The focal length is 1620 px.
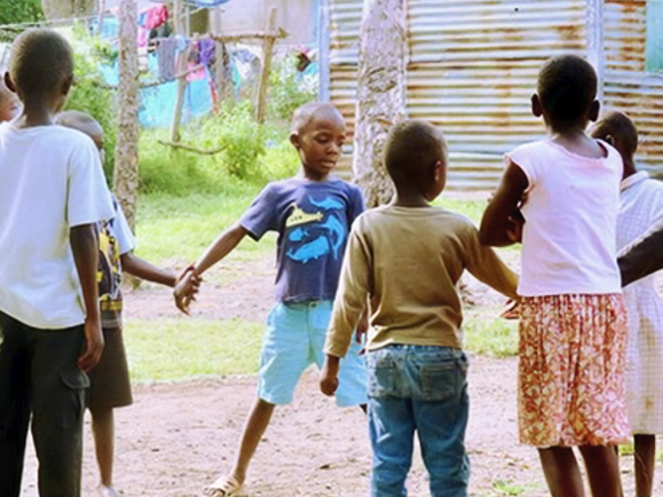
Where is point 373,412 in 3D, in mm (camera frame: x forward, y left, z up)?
(4895, -127, -496)

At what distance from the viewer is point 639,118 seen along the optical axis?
1939 cm

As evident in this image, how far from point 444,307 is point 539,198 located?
1.44 ft

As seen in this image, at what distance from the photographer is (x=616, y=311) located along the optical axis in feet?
15.3

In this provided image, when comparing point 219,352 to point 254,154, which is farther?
point 254,154

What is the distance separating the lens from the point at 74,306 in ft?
16.1

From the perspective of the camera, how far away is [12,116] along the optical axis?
5.72 metres

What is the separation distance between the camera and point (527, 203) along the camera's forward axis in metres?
4.66

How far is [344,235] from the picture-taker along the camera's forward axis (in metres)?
6.12

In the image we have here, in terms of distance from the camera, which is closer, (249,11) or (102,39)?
(102,39)

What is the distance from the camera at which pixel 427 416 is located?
15.7ft

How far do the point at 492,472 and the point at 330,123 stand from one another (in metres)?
1.89

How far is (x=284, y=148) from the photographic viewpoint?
72.0 ft

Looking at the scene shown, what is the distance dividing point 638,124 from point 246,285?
716cm

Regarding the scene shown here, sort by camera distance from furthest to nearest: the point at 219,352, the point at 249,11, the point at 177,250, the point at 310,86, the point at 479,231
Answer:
the point at 249,11 → the point at 310,86 → the point at 177,250 → the point at 219,352 → the point at 479,231

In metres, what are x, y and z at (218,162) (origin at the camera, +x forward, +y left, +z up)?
(21.35, 1.48, 1.13)

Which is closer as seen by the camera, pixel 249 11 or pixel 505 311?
pixel 505 311

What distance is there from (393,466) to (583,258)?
84 centimetres

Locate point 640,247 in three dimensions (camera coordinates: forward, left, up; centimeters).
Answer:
(470, -90, 0)

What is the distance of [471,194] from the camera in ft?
64.9

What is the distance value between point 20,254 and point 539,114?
1.61 m

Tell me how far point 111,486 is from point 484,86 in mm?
14096

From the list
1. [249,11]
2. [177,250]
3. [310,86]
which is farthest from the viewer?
[249,11]
